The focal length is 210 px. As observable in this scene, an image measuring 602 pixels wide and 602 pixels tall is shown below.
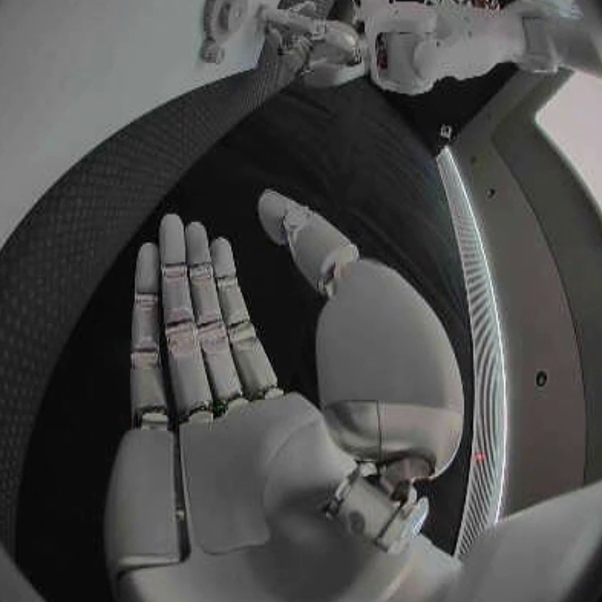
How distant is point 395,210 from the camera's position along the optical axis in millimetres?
1270

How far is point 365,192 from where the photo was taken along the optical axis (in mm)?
1142

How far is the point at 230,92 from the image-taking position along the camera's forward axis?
0.781ft

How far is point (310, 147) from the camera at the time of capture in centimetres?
99.2

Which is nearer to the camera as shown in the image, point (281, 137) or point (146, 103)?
point (146, 103)

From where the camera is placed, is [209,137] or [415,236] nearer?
[209,137]

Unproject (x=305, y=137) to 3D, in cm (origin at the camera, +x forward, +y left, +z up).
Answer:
(99.8, -3.8, 72.9)

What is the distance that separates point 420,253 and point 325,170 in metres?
0.802

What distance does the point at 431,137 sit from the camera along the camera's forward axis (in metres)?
2.103

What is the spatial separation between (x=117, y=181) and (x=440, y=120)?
10.746ft

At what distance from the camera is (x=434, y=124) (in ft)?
6.587

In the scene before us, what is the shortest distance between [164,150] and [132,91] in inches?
3.72

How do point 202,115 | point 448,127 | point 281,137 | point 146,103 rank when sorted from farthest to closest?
point 448,127, point 281,137, point 202,115, point 146,103

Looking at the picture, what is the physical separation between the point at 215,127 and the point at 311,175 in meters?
0.744

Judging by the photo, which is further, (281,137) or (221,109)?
(281,137)

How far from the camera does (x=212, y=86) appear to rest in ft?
0.614

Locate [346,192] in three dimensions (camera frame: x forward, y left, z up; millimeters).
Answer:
(1043, -258, 469)

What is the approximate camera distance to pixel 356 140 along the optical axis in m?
1.291

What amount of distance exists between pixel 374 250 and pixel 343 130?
2.577ft

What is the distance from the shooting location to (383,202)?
1.216 meters

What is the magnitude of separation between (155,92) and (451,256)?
2046mm

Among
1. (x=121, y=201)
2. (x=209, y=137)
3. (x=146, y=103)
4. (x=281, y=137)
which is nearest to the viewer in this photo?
(x=146, y=103)

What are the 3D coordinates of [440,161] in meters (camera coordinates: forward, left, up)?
(2.170, -1.925, 1.445)
